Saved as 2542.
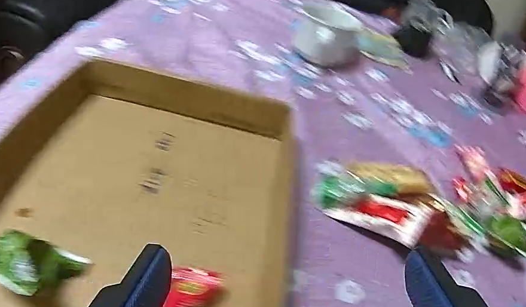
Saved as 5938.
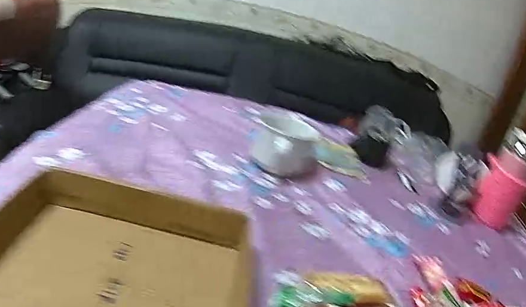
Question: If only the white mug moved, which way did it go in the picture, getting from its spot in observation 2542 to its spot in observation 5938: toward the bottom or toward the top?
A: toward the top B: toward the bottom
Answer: B

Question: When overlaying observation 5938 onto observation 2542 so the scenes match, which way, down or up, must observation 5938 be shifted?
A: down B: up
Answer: B

